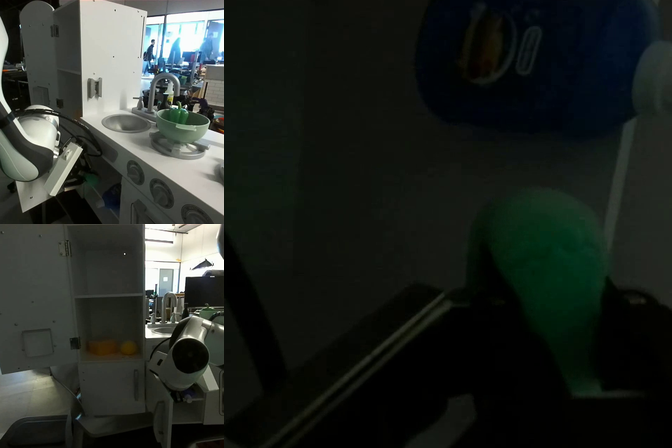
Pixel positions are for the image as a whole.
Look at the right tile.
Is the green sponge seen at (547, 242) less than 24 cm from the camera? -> yes
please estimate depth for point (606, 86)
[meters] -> 0.191 m
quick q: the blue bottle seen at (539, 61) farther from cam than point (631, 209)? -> no
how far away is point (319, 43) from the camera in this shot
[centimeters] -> 34.9 cm
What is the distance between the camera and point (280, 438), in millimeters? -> 88 mm
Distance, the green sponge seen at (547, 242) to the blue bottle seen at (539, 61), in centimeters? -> 9.1 cm
